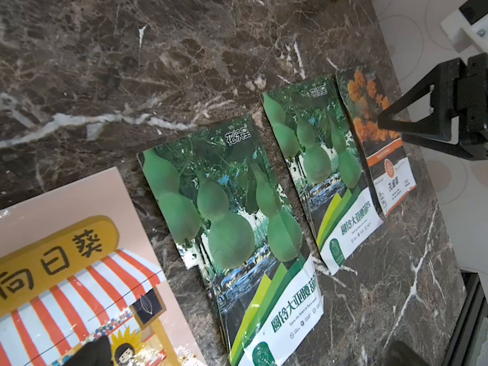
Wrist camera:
length (the green packet @ (222, 202)) (mm) ... 174
measured depth of the green packet @ (222, 202) (mm) ... 219
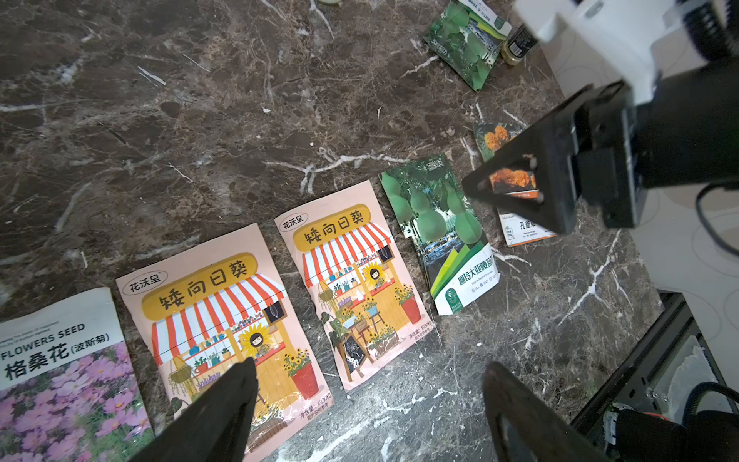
measured depth of the pink-orange shopfront seed packet @ (370, 312) (mm) ... 267
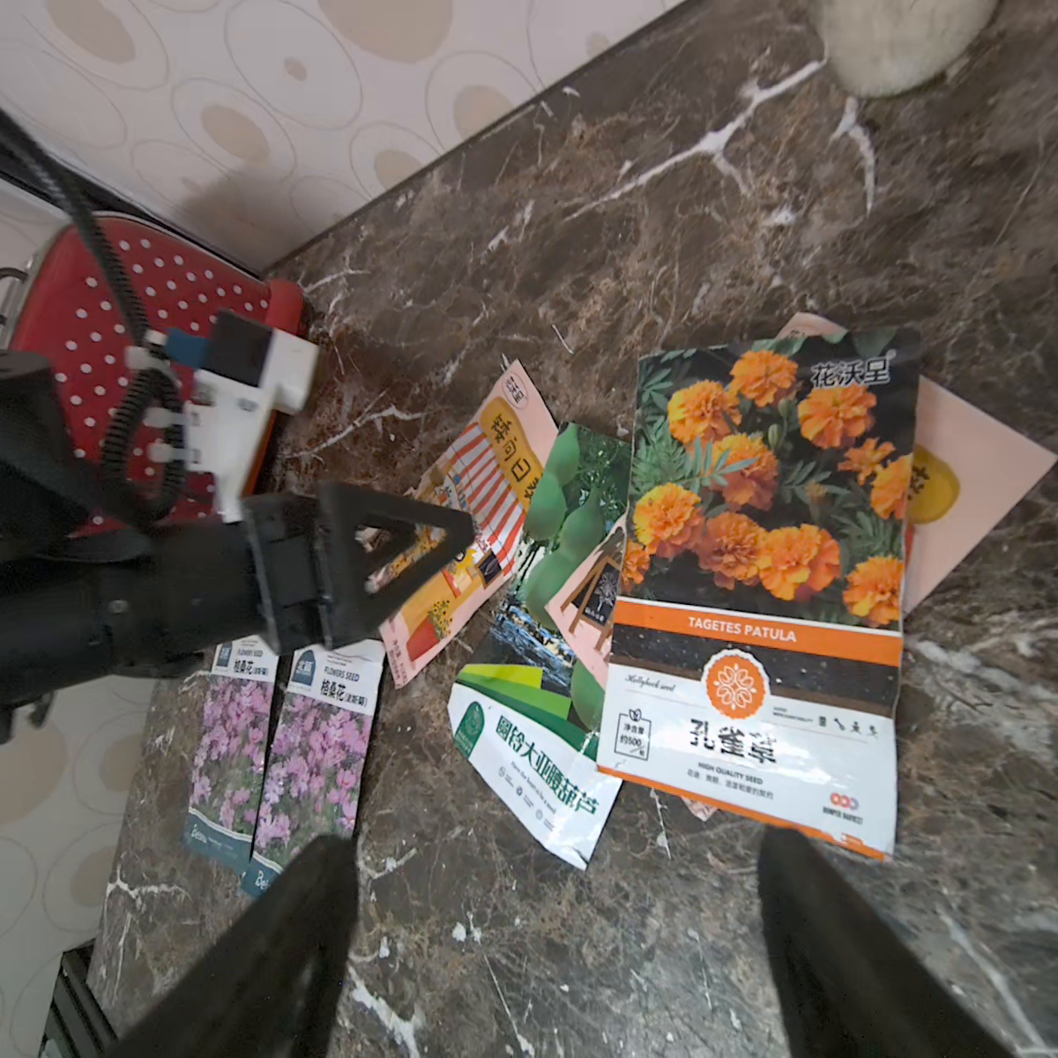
measured depth of the marigold packet @ (760, 641) (mm) ... 226
